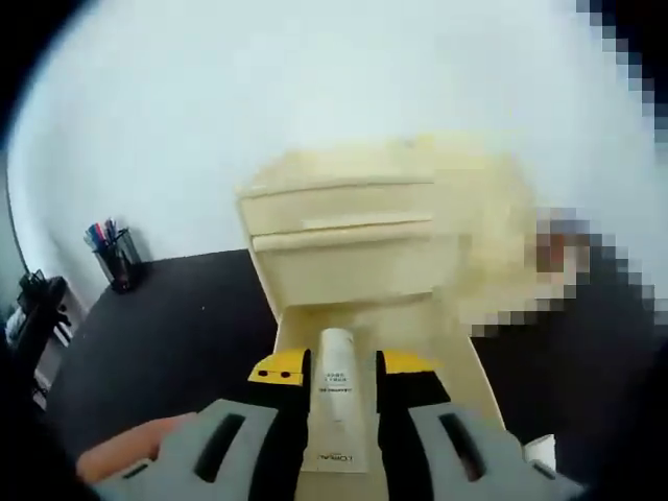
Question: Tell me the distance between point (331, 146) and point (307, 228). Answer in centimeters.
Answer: 21.2

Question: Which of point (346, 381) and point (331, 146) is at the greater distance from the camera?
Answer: point (331, 146)

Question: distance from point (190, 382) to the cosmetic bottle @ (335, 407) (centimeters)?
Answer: 14.5

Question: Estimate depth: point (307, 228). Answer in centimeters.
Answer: 11.7

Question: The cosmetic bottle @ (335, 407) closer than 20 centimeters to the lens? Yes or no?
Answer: Yes.

